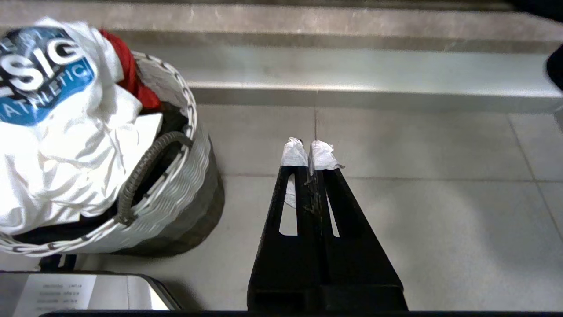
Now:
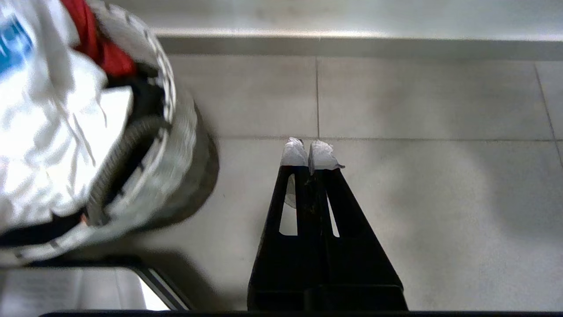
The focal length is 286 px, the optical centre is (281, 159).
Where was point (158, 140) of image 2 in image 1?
[181, 154]
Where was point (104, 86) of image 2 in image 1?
[139, 113]
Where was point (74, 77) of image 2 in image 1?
[117, 104]
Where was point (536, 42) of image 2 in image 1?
[504, 97]
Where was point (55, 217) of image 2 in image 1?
[82, 217]
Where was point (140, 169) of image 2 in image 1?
[164, 177]
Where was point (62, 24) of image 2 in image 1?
[113, 65]
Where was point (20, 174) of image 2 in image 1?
[65, 174]
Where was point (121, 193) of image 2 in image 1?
[147, 196]
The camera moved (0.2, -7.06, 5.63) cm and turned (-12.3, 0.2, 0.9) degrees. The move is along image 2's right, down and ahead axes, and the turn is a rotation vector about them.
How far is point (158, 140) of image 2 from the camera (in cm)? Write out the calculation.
In image 1: (181, 154)
Lens distortion: small
Corrected for the turn = (181, 154) rotated by (12.3, -0.2, -0.9) degrees = (177, 93)
Disparity in y = 93 - 140 = -47 px
Pixels from centre = 93 - 159 = -66 px
Depth = (focal length · move down - pixels from centre · move ahead) / disparity = (286 · (-7.06) - (-66) · 5.63) / (-47) = (-2019.16 - (-371.58)) / (-47) = -1647.58 / (-47) = 35.1 cm
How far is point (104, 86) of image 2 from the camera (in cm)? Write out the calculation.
In image 1: (139, 113)
Lens distortion: small
Corrected for the turn = (139, 113) rotated by (12.3, -0.2, -0.9) degrees = (128, 49)
Disparity in y = 49 - 86 = -37 px
Pixels from centre = 49 - 159 = -110 px
Depth = (focal length · move down - pixels from centre · move ahead) / disparity = (286 · (-7.06) - (-110) · 5.63) / (-37) = (-2019.16 - (-619.3)) / (-37) = -1399.86 / (-37) = 37.8 cm
